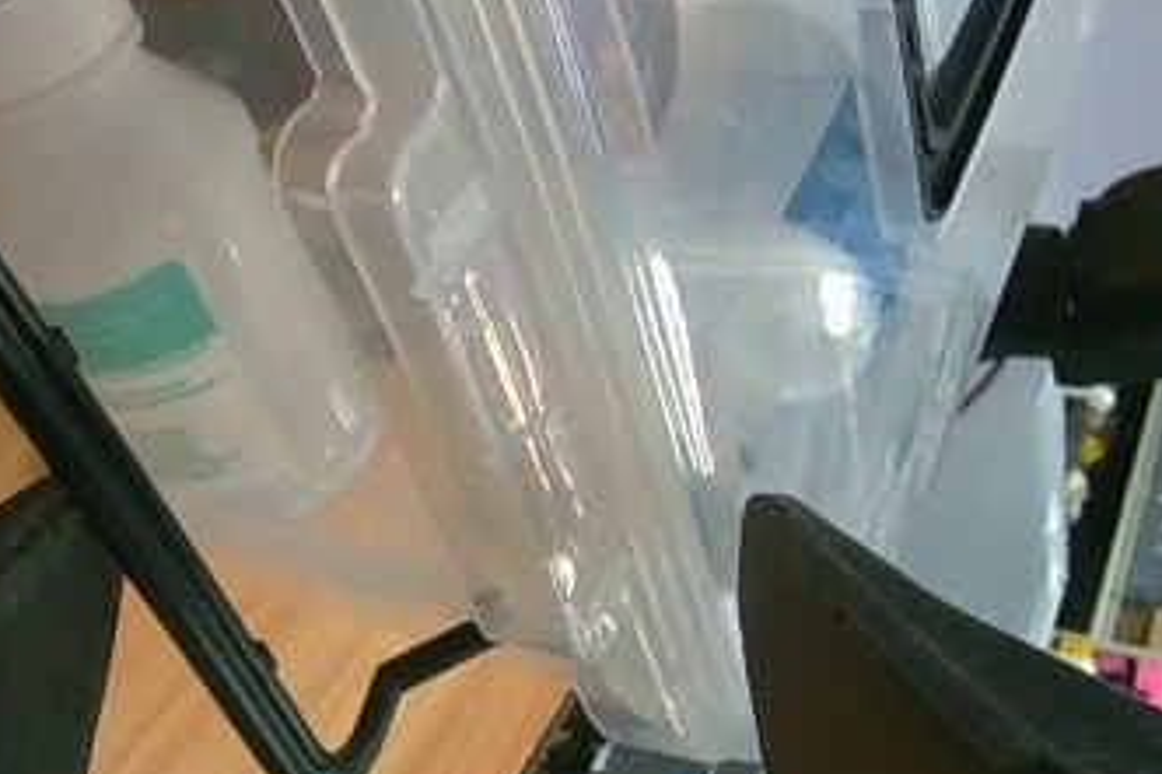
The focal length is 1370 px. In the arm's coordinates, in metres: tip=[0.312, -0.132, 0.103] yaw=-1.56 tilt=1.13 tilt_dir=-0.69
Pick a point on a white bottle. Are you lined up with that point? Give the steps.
White bottle: at (173, 173)
Spot straight below the gripper: (423, 504)
Error right in the image ≈ 0.001 m
Error up in the image ≈ 0.035 m
Image right, in the arm's axes = (cos(yaw), sin(yaw)) = (cos(-1.56), sin(-1.56)) = (0.011, -1.000)
Image up, in the arm's axes = (-sin(yaw), cos(yaw)) = (1.000, 0.011)
Move = error right × image right + error up × image up = 0.001 × (0.011, -1.000) + 0.035 × (1.000, 0.011) = (0.035, -0.001) m
Target = tip + move = (0.312, -0.132) + (0.035, -0.001) = (0.347, -0.133) m
Distance to move = √(0.035² + (-0.001)²) = 0.035 m
Lined up (within 0.02 m)? 0.035 ≥ 0.02, so no
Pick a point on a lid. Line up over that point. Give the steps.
Lid: at (15, 33)
Spot straight below the gripper: (423, 504)
Error right in the image ≈ -0.009 m
Error up in the image ≈ 0.052 m
Image right, in the arm's axes = (cos(yaw), sin(yaw)) = (cos(-1.56), sin(-1.56)) = (0.011, -1.000)
Image up, in the arm's axes = (-sin(yaw), cos(yaw)) = (1.000, 0.011)
Move = error right × image right + error up × image up = -0.009 × (0.011, -1.000) + 0.052 × (1.000, 0.011) = (0.052, 0.010) m
Target = tip + move = (0.312, -0.132) + (0.052, 0.010) = (0.364, -0.122) m
Distance to move = √(0.052² + 0.010²) = 0.053 m
Lined up already (within 0.02 m)? 0.053 ≥ 0.02, so no
